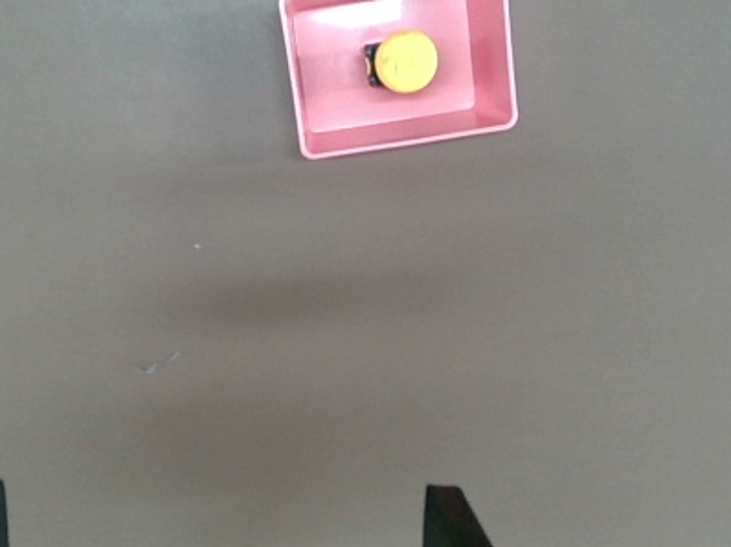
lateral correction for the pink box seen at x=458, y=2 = right
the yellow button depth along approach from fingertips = 29.9 cm
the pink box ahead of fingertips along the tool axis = 37.0 cm
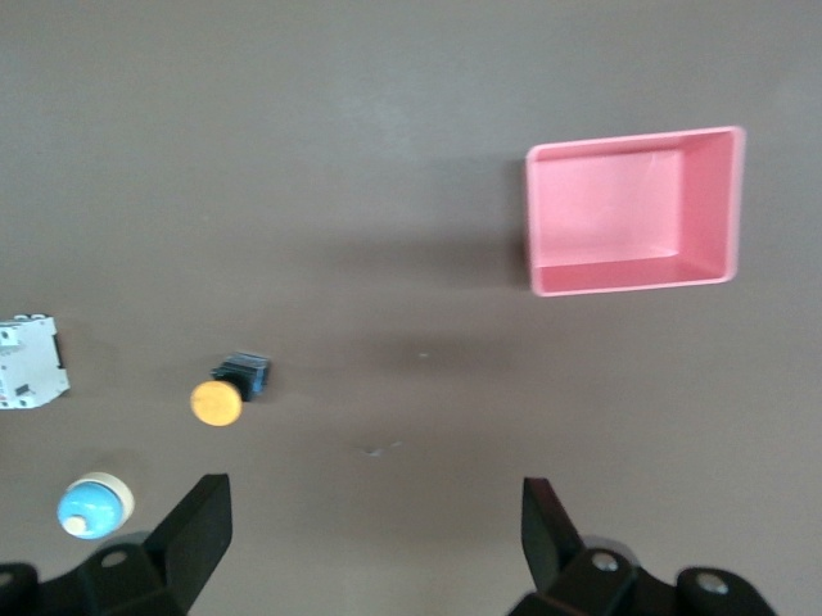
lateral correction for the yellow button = left
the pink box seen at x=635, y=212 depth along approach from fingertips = 26.6 cm
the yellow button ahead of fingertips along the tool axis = 23.2 cm
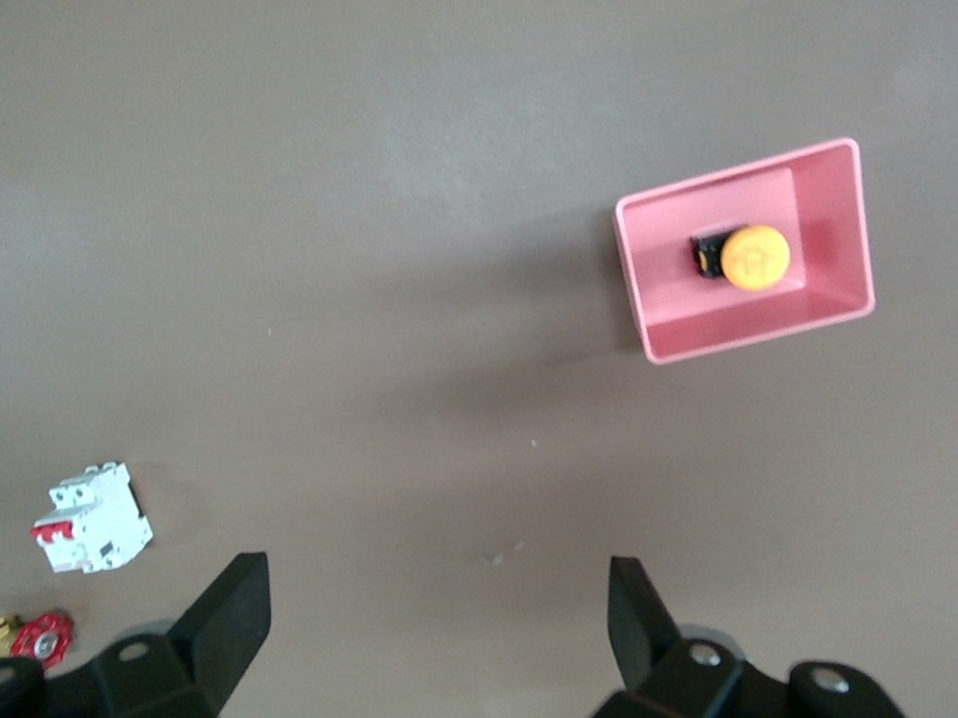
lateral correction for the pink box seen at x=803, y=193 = right
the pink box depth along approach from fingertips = 25.2 cm
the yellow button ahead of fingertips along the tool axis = 19.4 cm
